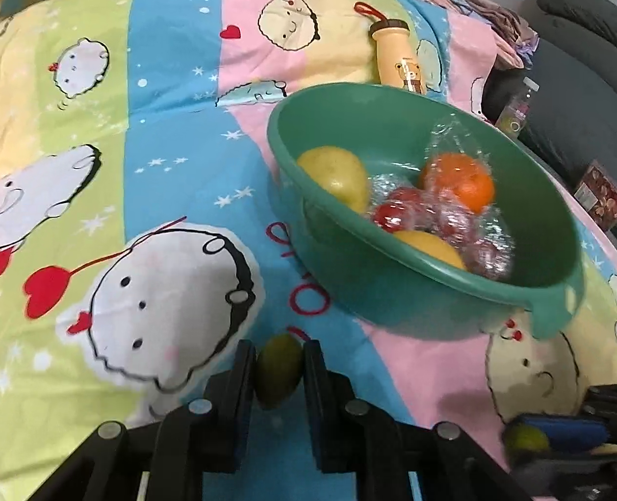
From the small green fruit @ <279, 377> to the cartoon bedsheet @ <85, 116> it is 38 centimetres.
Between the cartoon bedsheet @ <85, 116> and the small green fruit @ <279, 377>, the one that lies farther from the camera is the cartoon bedsheet.
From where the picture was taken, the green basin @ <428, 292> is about 10 centimetres away.
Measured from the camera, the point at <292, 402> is 13 centimetres away.
